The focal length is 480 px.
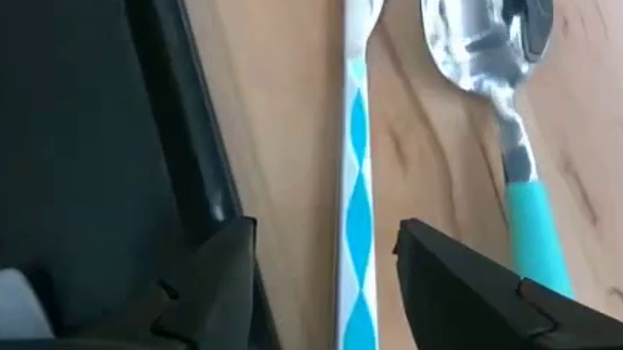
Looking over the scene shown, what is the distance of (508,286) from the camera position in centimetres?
7.4

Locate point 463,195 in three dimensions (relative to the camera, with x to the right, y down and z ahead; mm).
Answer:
(48, 6, 154)

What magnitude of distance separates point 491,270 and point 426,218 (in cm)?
7.5

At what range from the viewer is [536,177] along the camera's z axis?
150 millimetres

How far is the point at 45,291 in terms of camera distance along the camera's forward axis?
0.512 ft

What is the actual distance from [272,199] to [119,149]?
54 millimetres

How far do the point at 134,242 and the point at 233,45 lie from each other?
0.073 m

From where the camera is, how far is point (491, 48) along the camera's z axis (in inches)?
5.95

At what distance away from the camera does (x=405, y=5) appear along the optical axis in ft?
0.520

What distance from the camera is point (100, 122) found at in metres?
0.159

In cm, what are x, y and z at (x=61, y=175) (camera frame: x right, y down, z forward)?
(-8.4, 0.0, 15.8)

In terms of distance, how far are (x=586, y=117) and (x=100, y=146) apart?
15.8 centimetres

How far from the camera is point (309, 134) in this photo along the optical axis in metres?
0.157

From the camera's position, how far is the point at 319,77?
15.8 centimetres

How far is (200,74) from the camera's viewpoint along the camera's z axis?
0.500ft

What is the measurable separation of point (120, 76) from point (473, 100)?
117 mm

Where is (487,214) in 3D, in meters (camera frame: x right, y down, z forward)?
(0.055, 0.012, 0.153)
